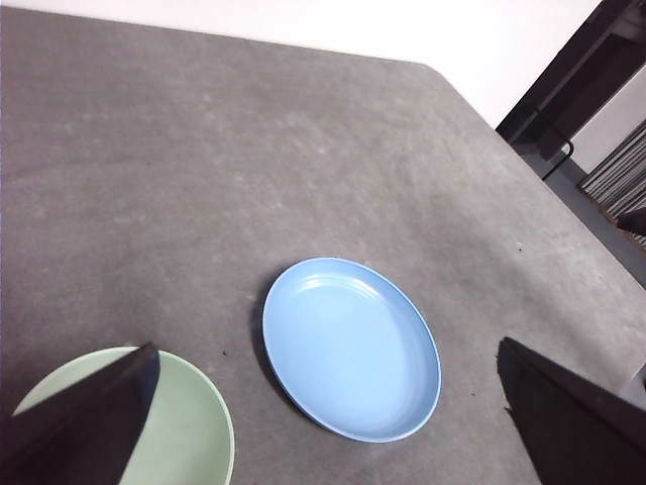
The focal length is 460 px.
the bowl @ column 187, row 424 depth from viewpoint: 35 centimetres.
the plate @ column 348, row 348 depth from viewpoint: 48 centimetres.
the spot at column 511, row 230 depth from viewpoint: 80 centimetres.
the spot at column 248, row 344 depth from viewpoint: 43 centimetres.
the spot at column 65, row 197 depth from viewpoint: 44 centimetres.
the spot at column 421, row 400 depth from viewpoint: 46 centimetres.
